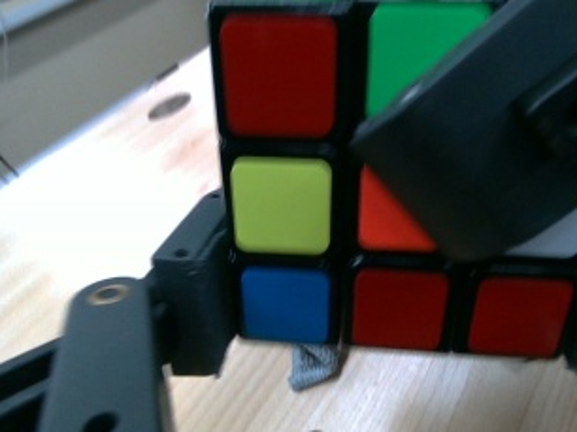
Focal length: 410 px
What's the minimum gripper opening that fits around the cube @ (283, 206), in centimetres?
Approximately 1.8 centimetres
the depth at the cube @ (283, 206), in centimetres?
Approximately 7.5 centimetres
